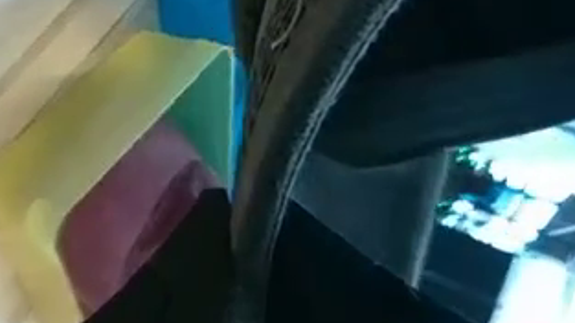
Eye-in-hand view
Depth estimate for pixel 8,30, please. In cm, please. Around 28.5 centimeters.
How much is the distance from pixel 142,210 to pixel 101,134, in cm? Around 6.2 centimeters.
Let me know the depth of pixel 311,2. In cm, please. Around 8.1 centimeters.
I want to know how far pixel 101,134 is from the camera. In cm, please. Around 34.4 centimeters.
